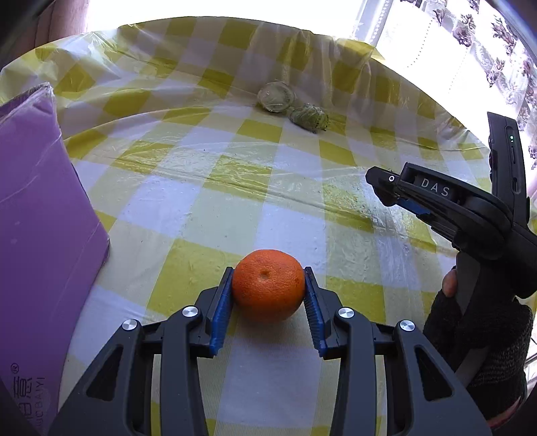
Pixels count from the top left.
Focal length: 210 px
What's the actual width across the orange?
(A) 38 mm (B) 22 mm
(A) 38 mm
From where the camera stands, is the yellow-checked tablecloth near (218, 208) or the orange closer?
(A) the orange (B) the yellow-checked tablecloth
(A) the orange
